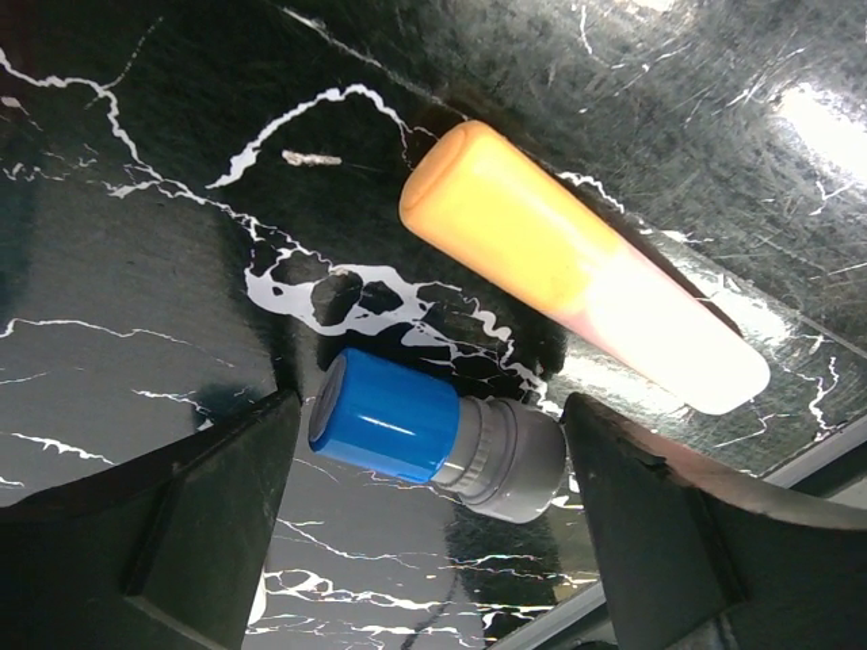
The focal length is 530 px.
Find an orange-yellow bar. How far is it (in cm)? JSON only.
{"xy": [542, 244], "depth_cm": 10.2}
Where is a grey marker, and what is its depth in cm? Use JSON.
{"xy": [436, 442], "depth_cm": 12.8}
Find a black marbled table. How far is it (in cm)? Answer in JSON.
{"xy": [122, 270], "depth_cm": 11.7}
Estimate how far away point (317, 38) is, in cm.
9.0
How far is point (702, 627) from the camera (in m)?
0.073
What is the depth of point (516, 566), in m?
0.239
